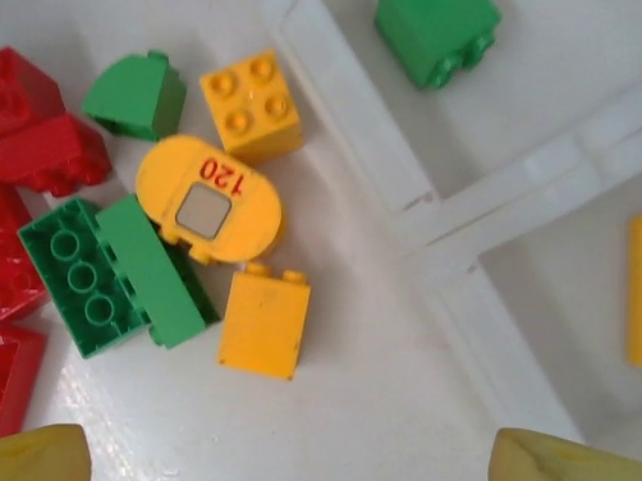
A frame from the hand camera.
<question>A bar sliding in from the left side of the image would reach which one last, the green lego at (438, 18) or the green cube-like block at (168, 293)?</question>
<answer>the green lego</answer>
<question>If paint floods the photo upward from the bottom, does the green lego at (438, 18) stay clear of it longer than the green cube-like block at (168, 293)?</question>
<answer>yes</answer>
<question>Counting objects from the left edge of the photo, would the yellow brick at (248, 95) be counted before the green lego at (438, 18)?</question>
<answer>yes</answer>
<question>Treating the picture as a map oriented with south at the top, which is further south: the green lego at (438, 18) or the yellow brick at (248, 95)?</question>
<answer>the green lego</answer>
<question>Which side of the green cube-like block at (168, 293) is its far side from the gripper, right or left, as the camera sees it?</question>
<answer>left</answer>
